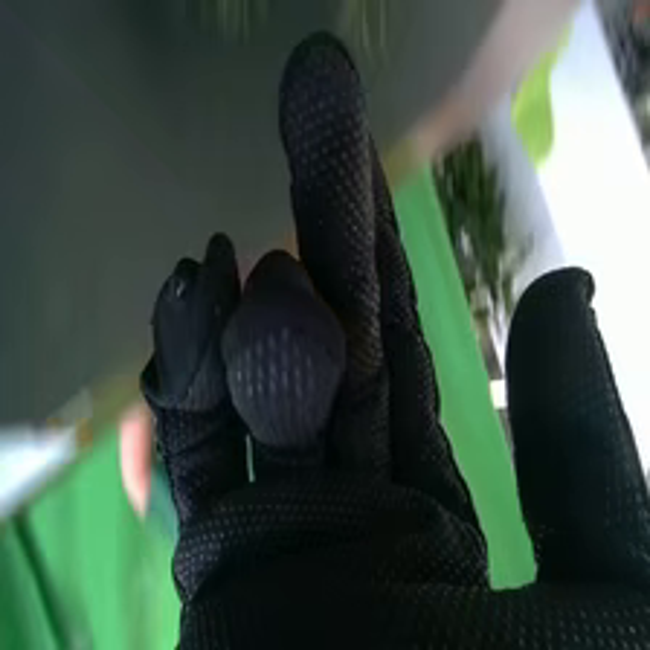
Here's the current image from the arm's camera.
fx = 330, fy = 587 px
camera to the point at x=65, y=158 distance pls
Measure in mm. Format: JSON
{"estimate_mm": 113}
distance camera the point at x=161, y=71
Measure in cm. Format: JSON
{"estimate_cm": 11.4}
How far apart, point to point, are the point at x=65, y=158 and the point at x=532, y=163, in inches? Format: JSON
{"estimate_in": 102.1}
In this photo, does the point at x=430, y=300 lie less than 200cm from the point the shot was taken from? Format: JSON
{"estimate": true}
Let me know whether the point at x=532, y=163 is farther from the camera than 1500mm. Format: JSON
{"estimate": true}
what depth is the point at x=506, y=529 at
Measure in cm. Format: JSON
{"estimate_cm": 121.0}
